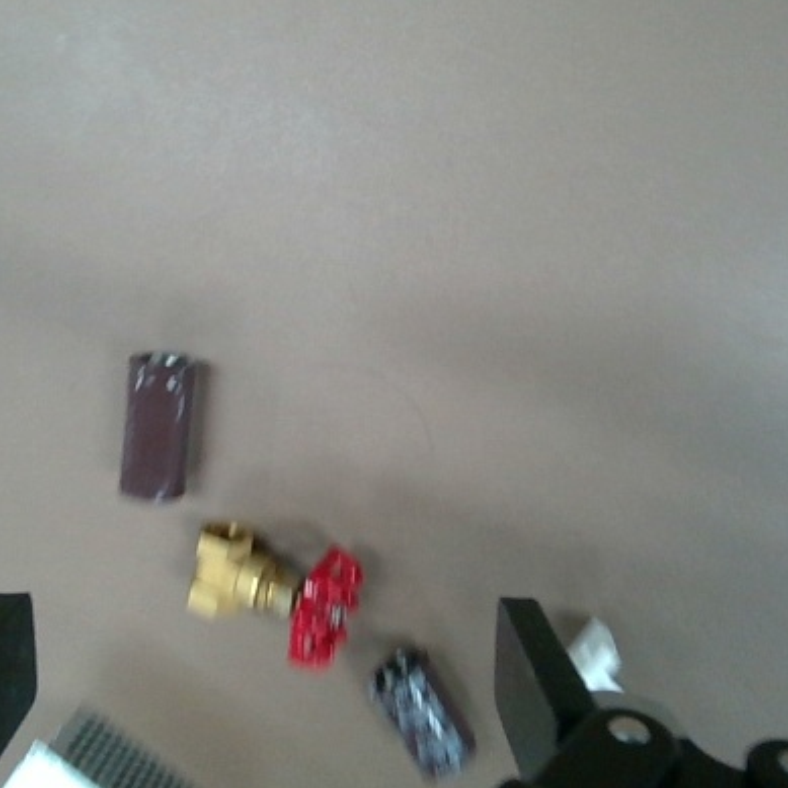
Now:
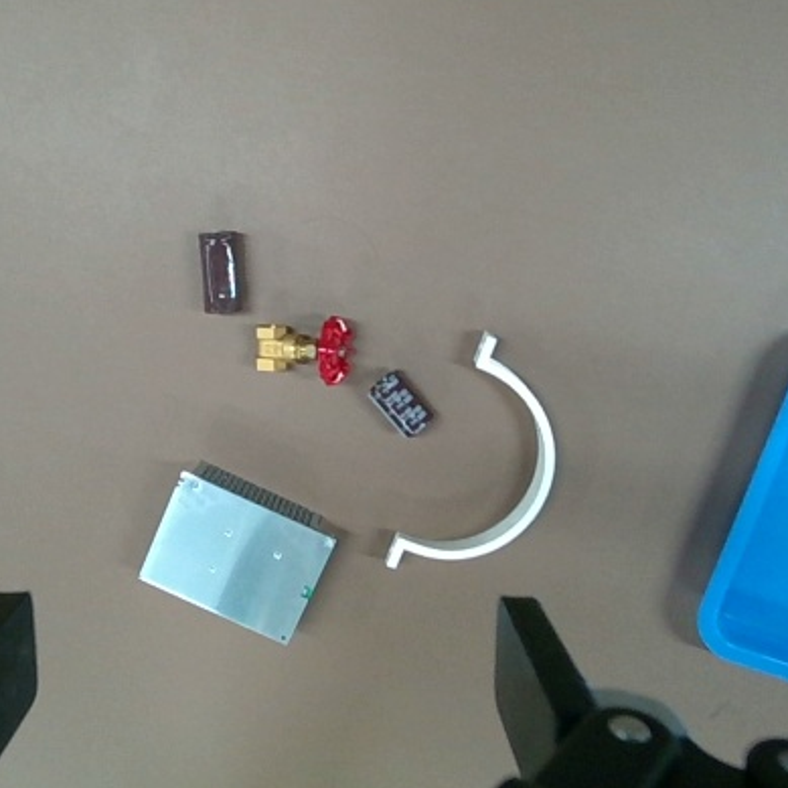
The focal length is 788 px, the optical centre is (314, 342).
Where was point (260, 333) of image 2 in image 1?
[205, 546]
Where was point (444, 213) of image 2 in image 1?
[568, 401]
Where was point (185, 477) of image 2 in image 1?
[37, 750]
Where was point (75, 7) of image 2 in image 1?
out of view
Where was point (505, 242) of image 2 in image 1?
[667, 473]
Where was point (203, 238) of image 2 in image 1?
[137, 363]
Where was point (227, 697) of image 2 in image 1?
out of view
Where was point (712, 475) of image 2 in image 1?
out of view
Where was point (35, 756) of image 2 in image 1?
out of view
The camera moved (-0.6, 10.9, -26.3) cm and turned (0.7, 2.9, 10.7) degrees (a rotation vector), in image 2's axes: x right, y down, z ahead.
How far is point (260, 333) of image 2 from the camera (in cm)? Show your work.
In image 1: (205, 546)
Lens distortion: small
Corrected for the turn = (205, 546) rotated by (-0.7, -2.9, -10.7) degrees = (205, 578)
Shift in y = 578 − 333 = 245 px
Pixels from centre = 578 − 342 = 236 px
Depth = (focal length × move down − pixels from centre × move ahead) / shift = (788 × 10.9 − 236 × (-26.3)) / 245 = (8589.2 − (-6206.8)) / 245 = 14796 / 245 = 60.4 cm
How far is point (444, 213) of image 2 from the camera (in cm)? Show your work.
In image 1: (568, 401)
Lens distortion: small
Corrected for the turn = (568, 401) rotated by (-0.7, -2.9, -10.7) degrees = (532, 366)
Shift in y = 366 − 213 = 153 px
Pixels from centre = 366 − 342 = 24 px
Depth = (focal length × move down − pixels from centre × move ahead) / shift = (788 × 10.9 − 24 × (-26.3)) / 153 = (8589.2 − (-631.2)) / 153 = 9220.4 / 153 = 60.3 cm
